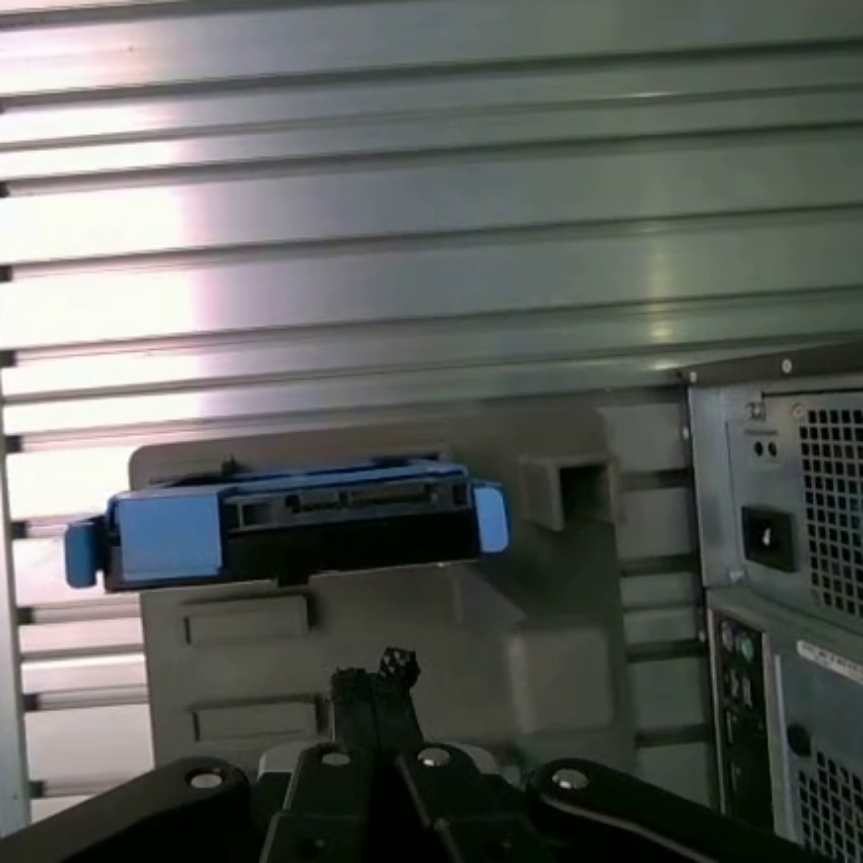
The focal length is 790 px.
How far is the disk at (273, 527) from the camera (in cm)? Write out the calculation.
Real span ≈ 11.2 cm
Endpoints: (63, 543), (506, 510)
Span in the image = √((506 − 63)² + (543 − 510)²) = 444 px
Depth = focal length × real span ÷ span in the image = 790 × 11.2 ÷ 444 = 19.9 cm
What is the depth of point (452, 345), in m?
0.36
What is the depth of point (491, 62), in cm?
36.8
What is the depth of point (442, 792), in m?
0.10
